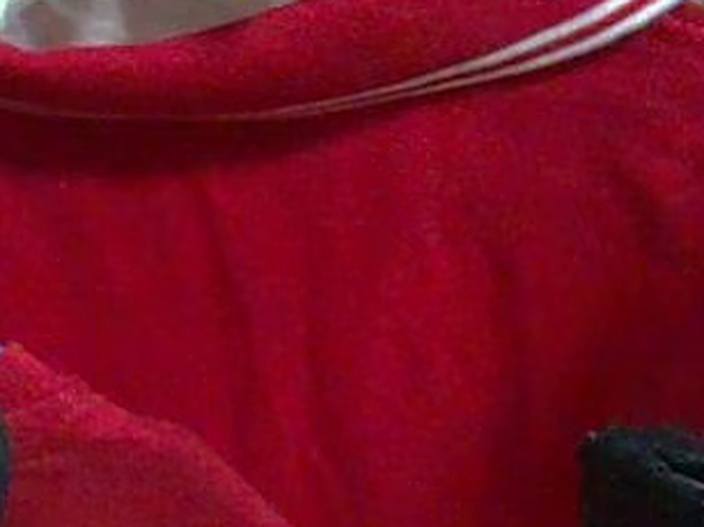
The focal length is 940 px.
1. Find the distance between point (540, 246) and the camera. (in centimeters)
20.0 cm.
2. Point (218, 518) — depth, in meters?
0.123 m.
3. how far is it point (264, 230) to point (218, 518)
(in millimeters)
92 mm.
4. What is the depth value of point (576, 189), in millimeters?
198 mm.
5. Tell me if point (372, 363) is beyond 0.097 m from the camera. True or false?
True.
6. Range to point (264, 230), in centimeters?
20.5 cm.
